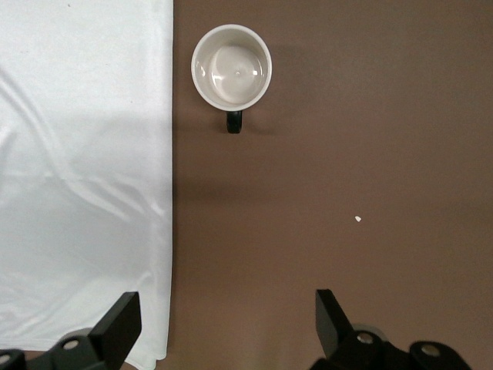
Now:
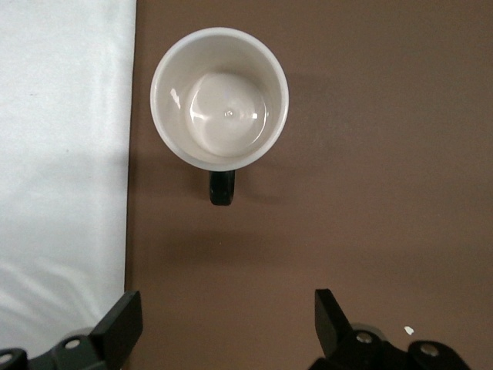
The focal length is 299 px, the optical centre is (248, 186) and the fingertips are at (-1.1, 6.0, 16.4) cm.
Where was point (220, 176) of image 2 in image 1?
[232, 115]
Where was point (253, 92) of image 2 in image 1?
[252, 57]
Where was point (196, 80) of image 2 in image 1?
[215, 52]
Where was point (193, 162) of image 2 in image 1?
[216, 105]
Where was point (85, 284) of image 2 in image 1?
[147, 190]
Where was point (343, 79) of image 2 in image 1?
[314, 47]
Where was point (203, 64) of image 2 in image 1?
[219, 42]
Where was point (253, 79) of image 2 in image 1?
[252, 49]
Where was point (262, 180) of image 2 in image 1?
[260, 119]
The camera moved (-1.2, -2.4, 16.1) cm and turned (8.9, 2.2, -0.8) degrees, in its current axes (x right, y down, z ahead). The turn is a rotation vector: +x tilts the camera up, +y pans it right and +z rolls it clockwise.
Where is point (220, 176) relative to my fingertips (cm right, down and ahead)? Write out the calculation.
In image 1: (232, 115)
Lens distortion: small
With the camera's turn undone = (232, 115) rotated by (-8.9, -2.2, 0.8) degrees = (222, 162)
Parallax in y = 162 - 176 = -14 px
Pixels from centre = 162 - 186 = -24 px
Depth = (focal length * move down - pixels from centre * move ahead) / parallax = (299 * (-2.4) - (-24) * 16.1) / (-14) = (-717.6 - (-386.4)) / (-14) = -331.2 / (-14) = 23.7 cm
Right of the camera = (x - centre x) * depth / focal length = (220 - 248) * 23.7 / 299 = -2.2 cm
Down from the camera = (y - centre y) * depth / focal length = (176 - 186) * 23.7 / 299 = -0.8 cm
From the fingertips = (right, down, depth) - fingertips = (-2.2, -0.8, 23.7) - (-1.1, 6.0, 16.4) = (-1.1, -6.8, 7.3) cm
If I closed now, would that point be between the fingertips? no
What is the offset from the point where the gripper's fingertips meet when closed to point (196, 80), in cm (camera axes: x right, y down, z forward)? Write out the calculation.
In image 1: (215, 52)
Lens distortion: small, but there's too little parallax to triangulate reliably
Depth by eye: about 27.4 cm
Right of the camera = (x - centre x) * depth / focal length = (196 - 248) * 27.4 / 299 = -4.8 cm
Down from the camera = (y - centre y) * depth / focal length = (80 - 186) * 27.4 / 299 = -9.7 cm
From the fingertips = (right, down, depth) - fingertips = (-4.8, -9.7, 27.4) - (-1.1, 6.0, 16.4) = (-3.7, -15.7, 11.0) cm
If I closed now, would that point be between the fingertips? no
